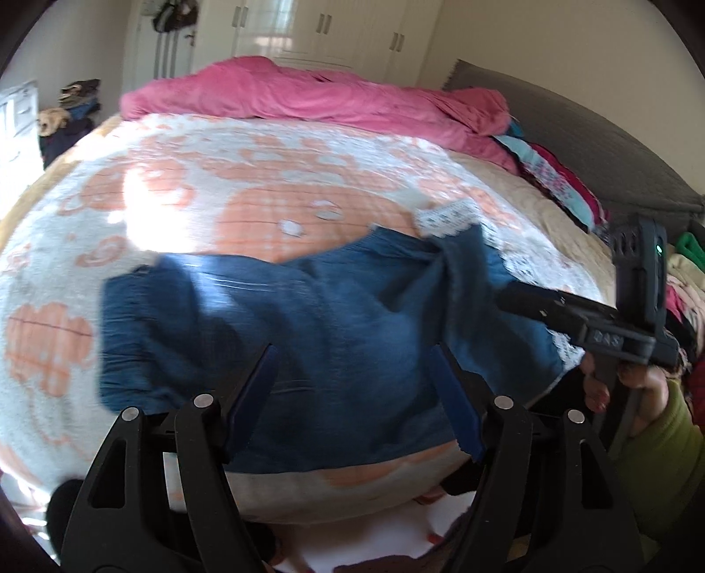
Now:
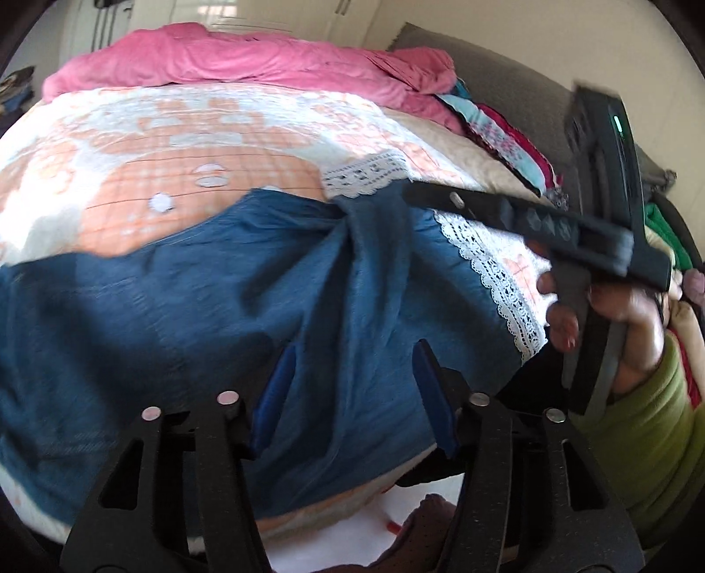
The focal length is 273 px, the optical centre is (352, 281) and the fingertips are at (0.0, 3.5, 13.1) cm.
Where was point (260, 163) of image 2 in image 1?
[363, 203]
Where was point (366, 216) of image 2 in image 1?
[456, 253]
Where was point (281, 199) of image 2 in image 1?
[393, 235]
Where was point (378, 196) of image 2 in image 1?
[461, 237]
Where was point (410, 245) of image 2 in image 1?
[484, 275]
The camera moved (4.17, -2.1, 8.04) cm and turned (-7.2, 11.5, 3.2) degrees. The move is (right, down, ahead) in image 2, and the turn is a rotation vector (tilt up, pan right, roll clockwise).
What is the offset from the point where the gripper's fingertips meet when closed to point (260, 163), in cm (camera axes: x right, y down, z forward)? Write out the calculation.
In image 1: (363, 203)
Lens distortion: too large to triangulate
Depth ~ 29.1 cm
Right of the camera ~ -11.0 cm
Down from the camera ~ -14.0 cm
From the fingertips = (right, down, depth) - fingertips = (-11.0, -14.0, 29.1) - (0.0, 3.5, 13.1) = (-11.0, -17.5, 16.0) cm
If I closed now, would that point be between the fingertips? no
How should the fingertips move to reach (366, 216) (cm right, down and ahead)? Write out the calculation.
In image 1: (456, 253)
Lens distortion: too large to triangulate
Depth ~ 21.9 cm
Right of the camera = (x - centre x) * depth / focal length = (366 - 352) * 21.9 / 273 = 1.1 cm
Down from the camera = (y - centre y) * depth / focal length = (216 - 281) * 21.9 / 273 = -5.2 cm
From the fingertips = (right, down, depth) - fingertips = (1.1, -5.2, 21.9) - (0.0, 3.5, 13.1) = (1.1, -8.7, 8.8) cm
If I closed now, would that point be between the fingertips? no
